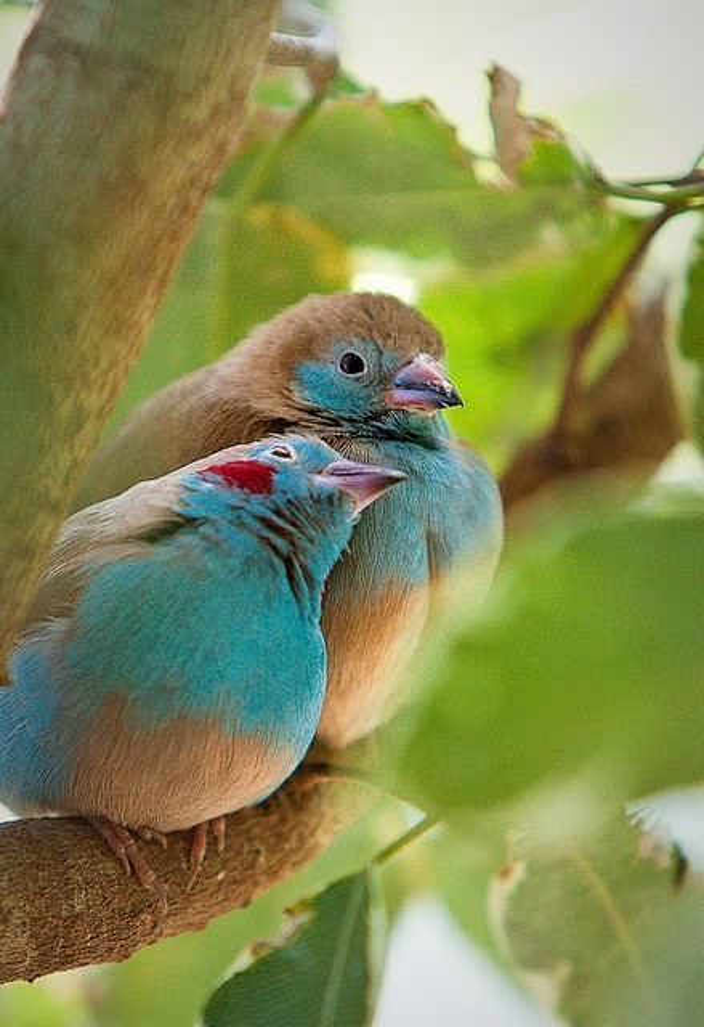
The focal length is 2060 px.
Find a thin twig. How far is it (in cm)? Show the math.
Pixel: (600, 318)
Endpoints: (554, 429), (664, 207)
Span in pixels = √((664 - 554)² + (429 - 207)²) = 248 px
Real span ≈ 4.3 cm
Depth = focal length × real span / span in pixels = 2060 × 4.3 / 248 = 35.7 cm
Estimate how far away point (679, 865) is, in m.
0.235
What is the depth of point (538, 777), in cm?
16.9
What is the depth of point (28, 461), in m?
0.205
